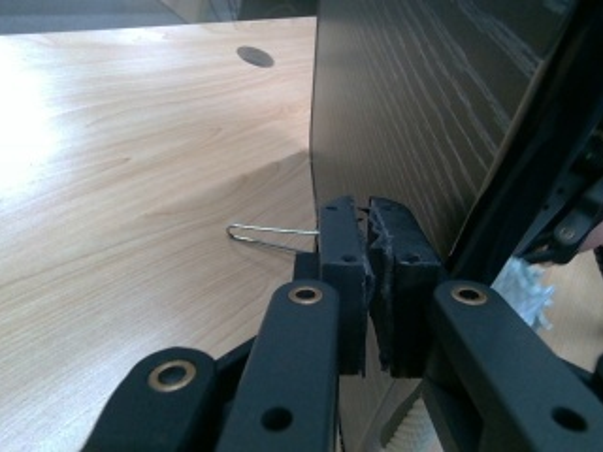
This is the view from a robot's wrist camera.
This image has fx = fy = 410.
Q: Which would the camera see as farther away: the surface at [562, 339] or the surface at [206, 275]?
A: the surface at [562, 339]
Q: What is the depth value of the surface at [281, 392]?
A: 0.053 meters
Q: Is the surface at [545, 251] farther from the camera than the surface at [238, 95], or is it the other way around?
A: the surface at [238, 95]
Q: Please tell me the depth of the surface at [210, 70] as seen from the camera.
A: 0.463 meters
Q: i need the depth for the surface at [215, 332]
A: 0.257 meters
